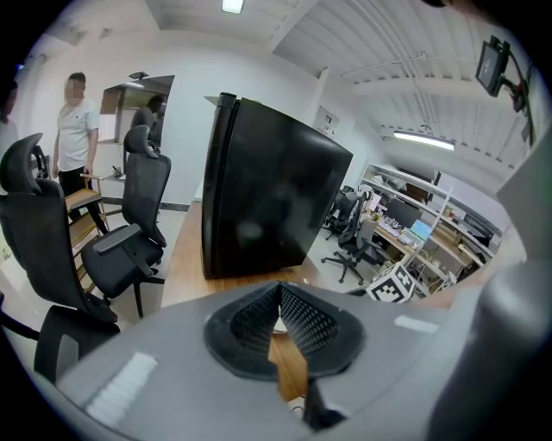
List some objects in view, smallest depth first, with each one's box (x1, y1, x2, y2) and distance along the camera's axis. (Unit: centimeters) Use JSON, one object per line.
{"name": "black mini fridge", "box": [202, 93, 353, 277], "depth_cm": 28.9}
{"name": "black office chair", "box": [321, 193, 386, 285], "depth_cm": 141.4}
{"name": "black office chair", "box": [323, 191, 358, 240], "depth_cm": 216.7}

